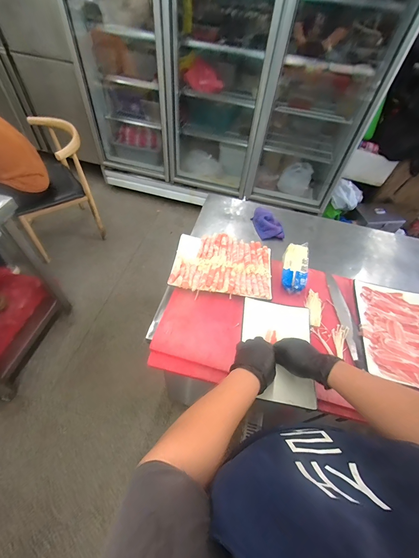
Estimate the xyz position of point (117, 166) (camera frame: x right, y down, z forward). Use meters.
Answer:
(-0.757, -0.929, 2.097)

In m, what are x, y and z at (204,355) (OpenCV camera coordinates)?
(-0.012, 0.184, 0.613)

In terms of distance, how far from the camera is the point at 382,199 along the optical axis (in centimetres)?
216.3

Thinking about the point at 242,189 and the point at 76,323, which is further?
the point at 242,189

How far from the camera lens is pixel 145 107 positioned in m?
1.930

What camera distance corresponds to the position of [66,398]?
124.8cm

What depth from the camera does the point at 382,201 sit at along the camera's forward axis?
216.8 centimetres

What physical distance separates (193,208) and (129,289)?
3.141 ft

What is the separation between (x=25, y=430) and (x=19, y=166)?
1.353 meters

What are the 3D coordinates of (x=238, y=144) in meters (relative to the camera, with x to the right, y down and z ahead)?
(0.215, -1.008, 1.911)

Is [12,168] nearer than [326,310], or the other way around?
[326,310]

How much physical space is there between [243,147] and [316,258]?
139.0 centimetres

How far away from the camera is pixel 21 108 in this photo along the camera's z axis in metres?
2.009

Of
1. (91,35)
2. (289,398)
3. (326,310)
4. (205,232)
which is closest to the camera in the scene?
(289,398)

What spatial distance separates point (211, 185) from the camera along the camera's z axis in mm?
2119

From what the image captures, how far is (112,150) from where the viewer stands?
2.082 metres

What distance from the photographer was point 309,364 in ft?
1.664

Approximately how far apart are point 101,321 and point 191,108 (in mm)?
1564

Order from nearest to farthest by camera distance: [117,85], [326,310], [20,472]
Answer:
1. [326,310]
2. [20,472]
3. [117,85]

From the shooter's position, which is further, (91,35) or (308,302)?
(91,35)

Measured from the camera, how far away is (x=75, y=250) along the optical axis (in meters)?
1.835

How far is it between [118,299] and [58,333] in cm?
36.1

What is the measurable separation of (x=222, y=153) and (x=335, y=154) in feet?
2.726
